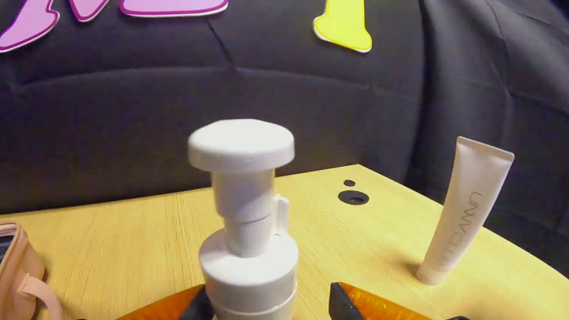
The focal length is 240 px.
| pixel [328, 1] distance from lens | 355 mm |
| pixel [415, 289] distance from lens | 195 mm |
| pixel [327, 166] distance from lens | 533 mm |
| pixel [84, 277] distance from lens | 171 mm |
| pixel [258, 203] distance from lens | 81 mm |
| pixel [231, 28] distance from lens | 301 mm |
